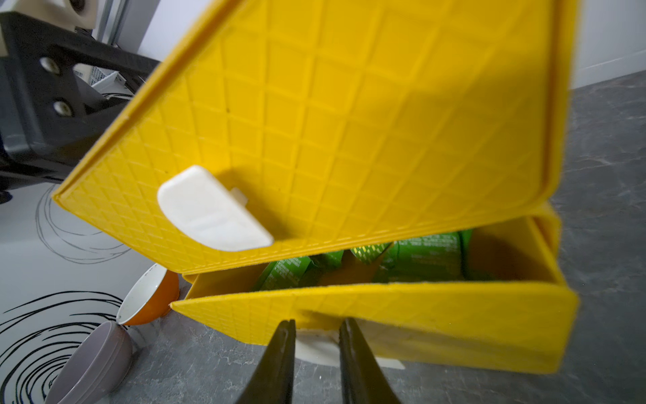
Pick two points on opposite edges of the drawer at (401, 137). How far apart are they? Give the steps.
Actual size ≈ 12.6 cm
Edges: (102, 137), (563, 137)
Apparent size = 563 − 102 = 461 px
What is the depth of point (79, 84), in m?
0.15
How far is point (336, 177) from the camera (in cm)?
6.5
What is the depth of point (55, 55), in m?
0.12
